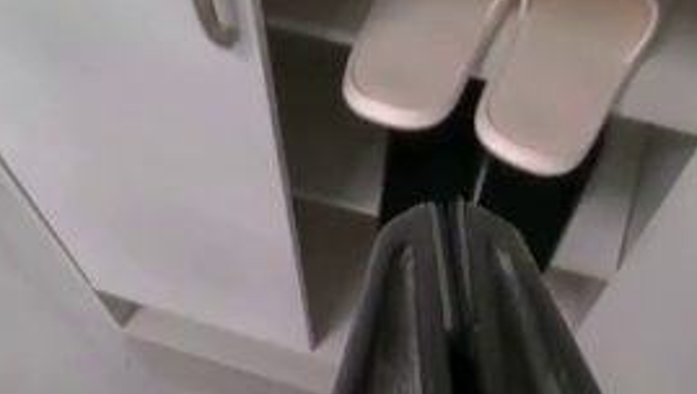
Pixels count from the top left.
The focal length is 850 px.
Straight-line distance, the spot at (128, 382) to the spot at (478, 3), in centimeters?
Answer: 76.3 cm.
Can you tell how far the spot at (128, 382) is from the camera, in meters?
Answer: 1.123 m.
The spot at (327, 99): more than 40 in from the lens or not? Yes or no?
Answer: No.
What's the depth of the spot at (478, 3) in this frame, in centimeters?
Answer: 58.1 cm.
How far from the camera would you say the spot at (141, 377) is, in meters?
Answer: 1.124 m.
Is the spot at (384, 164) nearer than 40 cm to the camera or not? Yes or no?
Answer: No.
